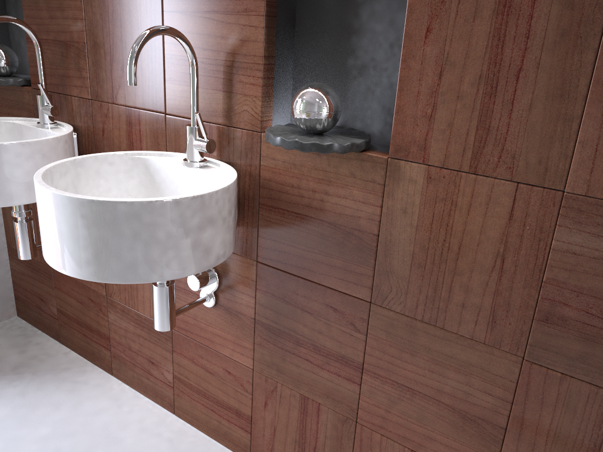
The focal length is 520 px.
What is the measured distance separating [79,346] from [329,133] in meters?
1.37

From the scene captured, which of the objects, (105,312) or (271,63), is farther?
(105,312)

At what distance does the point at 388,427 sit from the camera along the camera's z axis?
118 centimetres

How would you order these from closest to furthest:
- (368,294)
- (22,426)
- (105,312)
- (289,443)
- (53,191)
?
(53,191)
(368,294)
(289,443)
(22,426)
(105,312)

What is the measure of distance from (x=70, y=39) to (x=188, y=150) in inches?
23.4

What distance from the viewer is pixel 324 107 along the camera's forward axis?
1016 mm

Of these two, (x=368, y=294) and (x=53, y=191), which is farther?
(x=368, y=294)

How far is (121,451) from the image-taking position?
59.7 inches

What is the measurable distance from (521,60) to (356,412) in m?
0.83

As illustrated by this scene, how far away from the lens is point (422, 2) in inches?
35.4

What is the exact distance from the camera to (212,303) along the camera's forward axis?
1404 mm

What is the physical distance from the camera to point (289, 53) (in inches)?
47.1

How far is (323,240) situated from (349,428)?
18.4 inches

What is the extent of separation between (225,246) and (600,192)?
70 cm

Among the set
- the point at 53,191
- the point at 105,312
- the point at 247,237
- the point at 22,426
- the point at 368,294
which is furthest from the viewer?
the point at 105,312

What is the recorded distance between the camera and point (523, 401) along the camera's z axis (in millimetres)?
971

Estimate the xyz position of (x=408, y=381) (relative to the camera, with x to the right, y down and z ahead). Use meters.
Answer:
(0.23, 0.33, 1.11)

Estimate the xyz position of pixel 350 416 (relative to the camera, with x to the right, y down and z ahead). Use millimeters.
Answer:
(115, 451, 1235)

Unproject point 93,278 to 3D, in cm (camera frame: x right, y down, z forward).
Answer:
(-39, 10, 99)

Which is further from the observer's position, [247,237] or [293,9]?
[247,237]

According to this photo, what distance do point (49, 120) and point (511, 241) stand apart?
134 centimetres

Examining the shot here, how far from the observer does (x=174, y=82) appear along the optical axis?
1.29 m

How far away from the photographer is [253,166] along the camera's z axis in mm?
1213
